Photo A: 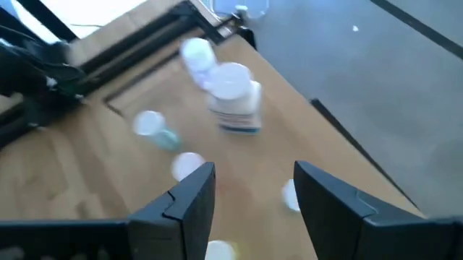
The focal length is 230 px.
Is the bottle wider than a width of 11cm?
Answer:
No.
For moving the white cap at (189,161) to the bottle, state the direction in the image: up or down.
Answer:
Up.
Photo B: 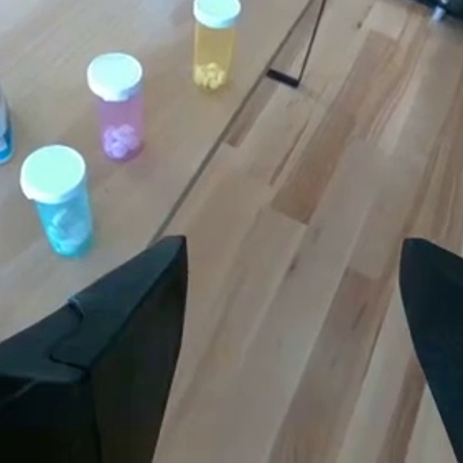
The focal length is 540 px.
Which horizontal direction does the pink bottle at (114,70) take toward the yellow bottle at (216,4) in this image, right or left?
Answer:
Right.
